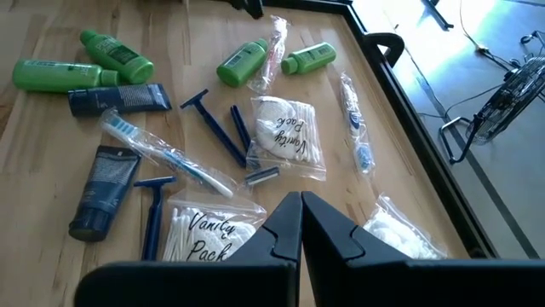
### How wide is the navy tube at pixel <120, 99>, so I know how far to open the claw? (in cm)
3.3cm

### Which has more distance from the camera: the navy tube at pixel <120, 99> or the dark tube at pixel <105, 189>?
the navy tube

